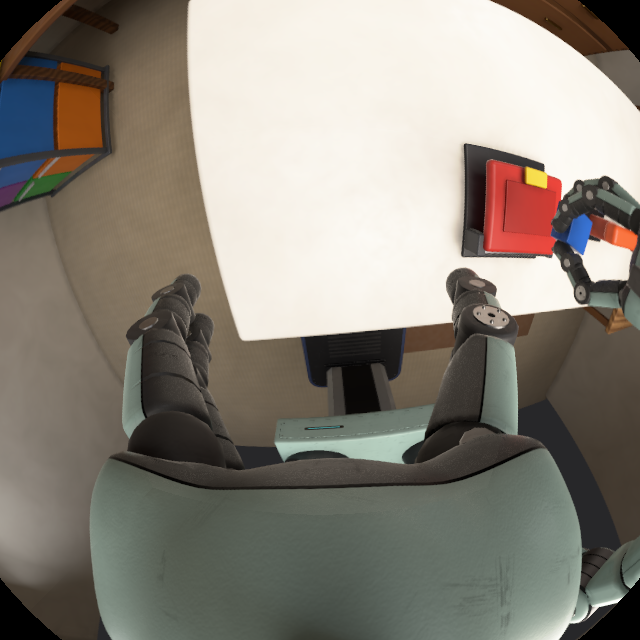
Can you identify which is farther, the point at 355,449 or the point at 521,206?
the point at 355,449

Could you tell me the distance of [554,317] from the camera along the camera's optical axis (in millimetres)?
1351

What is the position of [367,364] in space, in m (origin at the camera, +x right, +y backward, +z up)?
(0.229, -1.168, -0.215)

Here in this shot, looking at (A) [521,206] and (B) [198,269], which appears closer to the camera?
(A) [521,206]

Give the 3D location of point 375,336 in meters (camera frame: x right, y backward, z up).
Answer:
(0.252, -1.106, -0.075)

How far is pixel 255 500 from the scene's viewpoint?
25mm

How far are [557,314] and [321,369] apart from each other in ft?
6.299

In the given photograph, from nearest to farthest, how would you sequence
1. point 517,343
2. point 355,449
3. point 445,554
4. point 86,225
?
point 445,554, point 355,449, point 86,225, point 517,343

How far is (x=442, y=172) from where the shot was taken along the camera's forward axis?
0.340 metres

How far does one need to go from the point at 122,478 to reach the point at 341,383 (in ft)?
3.590

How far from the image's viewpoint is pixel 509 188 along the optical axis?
275mm

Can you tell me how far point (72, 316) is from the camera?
1.228 metres

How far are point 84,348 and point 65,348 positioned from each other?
0.200 metres

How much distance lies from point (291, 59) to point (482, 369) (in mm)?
479

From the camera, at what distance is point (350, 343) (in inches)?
44.26

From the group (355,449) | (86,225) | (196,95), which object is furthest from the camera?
(86,225)

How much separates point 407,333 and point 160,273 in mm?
1488

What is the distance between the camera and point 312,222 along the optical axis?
39.5 cm

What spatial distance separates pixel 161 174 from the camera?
918 millimetres

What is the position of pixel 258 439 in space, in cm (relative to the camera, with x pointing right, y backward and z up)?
(-55.9, -202.8, -108.6)

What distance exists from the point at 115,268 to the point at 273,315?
55.60 inches

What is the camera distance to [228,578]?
0.049 feet

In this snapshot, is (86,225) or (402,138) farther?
(86,225)
